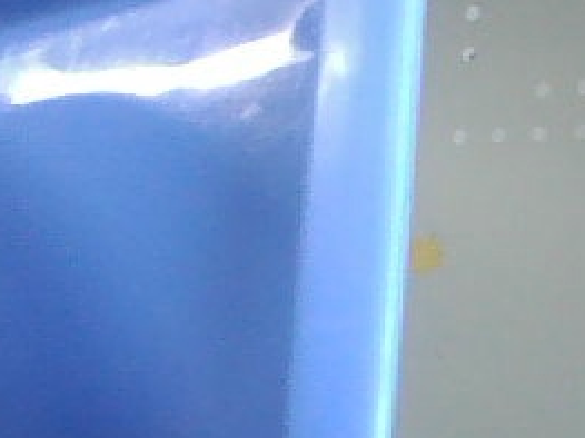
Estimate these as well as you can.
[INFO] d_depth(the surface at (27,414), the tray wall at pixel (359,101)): 2.6 inches
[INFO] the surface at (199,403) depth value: 6.7 inches
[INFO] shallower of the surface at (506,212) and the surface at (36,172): the surface at (36,172)
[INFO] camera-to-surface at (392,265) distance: 4.3 inches
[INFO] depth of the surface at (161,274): 7.1 inches
